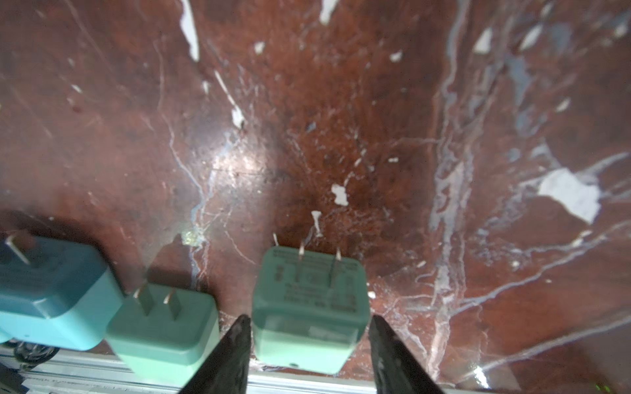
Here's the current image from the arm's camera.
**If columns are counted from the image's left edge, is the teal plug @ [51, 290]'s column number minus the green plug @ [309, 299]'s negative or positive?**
negative

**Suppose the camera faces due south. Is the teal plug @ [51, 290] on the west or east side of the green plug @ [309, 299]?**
east

